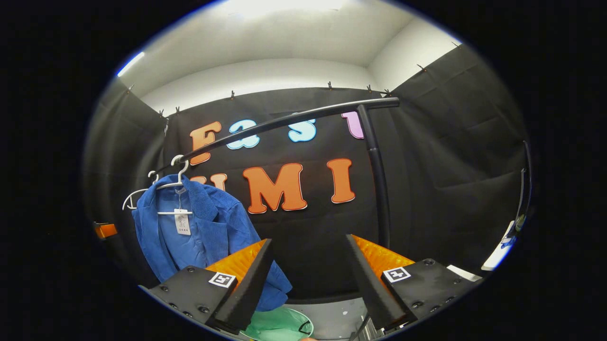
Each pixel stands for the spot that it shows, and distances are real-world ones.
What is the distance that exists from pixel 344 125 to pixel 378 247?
109.7 cm

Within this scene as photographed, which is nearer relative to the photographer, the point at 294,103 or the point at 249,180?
the point at 249,180

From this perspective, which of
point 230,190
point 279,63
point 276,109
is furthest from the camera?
point 279,63

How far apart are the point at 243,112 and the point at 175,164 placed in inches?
32.84

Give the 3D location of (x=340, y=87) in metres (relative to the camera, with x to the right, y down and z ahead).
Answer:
(0.330, -0.893, 1.157)

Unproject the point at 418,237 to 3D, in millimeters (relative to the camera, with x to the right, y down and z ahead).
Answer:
(865, 543, 813)

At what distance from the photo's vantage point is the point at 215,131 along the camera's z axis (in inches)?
38.08

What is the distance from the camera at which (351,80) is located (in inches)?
73.81

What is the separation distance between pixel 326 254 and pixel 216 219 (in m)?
0.83

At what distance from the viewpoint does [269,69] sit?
5.397ft

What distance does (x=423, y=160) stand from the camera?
0.84m

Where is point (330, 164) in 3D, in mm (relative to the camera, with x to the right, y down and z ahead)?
(172, -73, 1005)

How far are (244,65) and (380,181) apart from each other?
2.51 meters

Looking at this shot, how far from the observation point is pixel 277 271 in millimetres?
525

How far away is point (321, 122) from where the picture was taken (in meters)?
1.04

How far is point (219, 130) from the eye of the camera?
0.97m

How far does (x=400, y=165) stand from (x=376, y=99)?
3.349ft

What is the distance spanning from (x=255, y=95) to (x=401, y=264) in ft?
4.47

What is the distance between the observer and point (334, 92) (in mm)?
1131

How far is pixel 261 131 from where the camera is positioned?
0.27 m

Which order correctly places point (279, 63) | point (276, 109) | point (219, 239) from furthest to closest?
point (279, 63) → point (276, 109) → point (219, 239)

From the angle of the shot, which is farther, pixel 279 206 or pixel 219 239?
pixel 279 206

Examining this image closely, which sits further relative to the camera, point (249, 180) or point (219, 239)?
point (249, 180)
